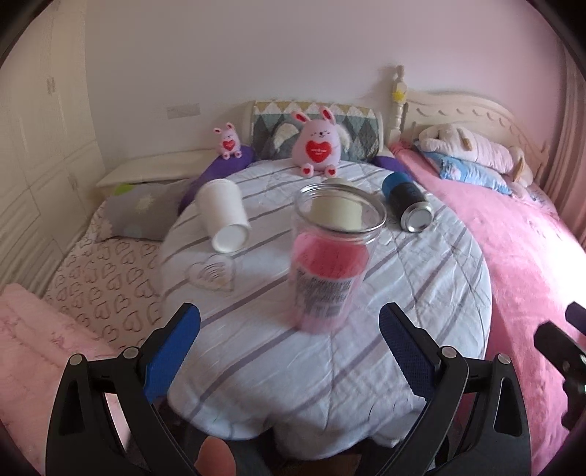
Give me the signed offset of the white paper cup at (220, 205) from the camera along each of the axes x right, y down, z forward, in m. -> (-0.090, -0.048, 0.291)
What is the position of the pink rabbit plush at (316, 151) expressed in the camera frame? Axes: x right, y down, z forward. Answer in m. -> (0.062, -0.197, 0.467)
